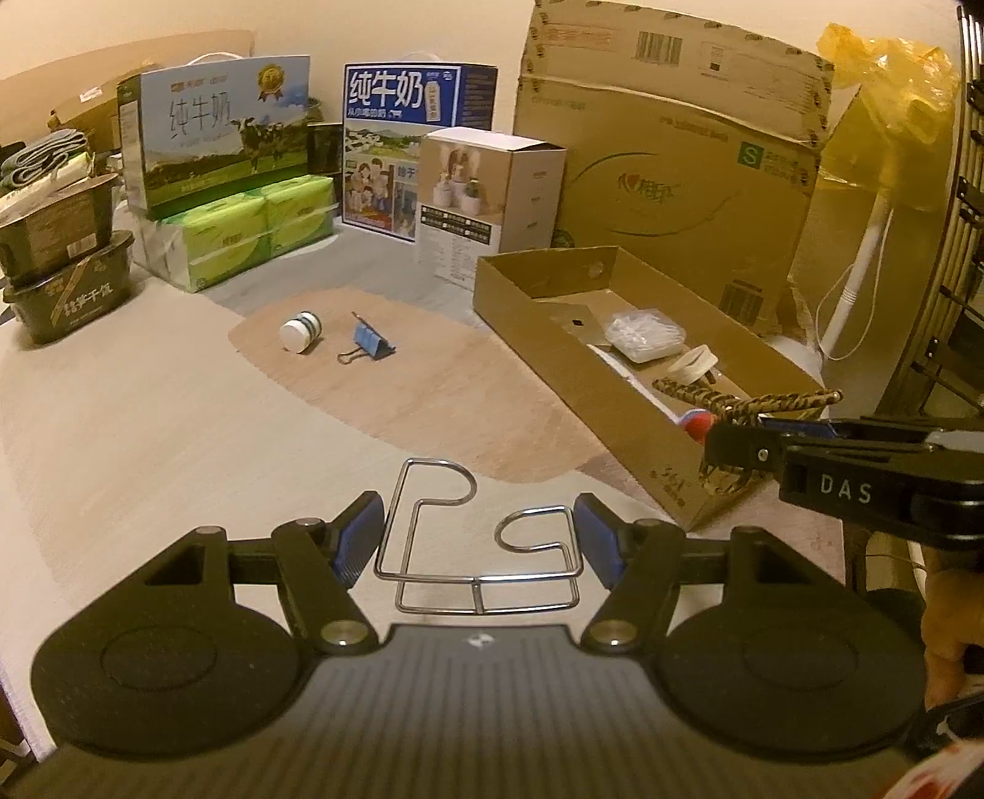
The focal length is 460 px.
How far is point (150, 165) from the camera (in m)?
0.405
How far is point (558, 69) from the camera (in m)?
0.477
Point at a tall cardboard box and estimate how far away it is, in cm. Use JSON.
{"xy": [692, 128], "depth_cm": 43.3}
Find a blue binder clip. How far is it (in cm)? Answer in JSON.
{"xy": [370, 342], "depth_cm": 42.3}
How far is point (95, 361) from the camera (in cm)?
36.9
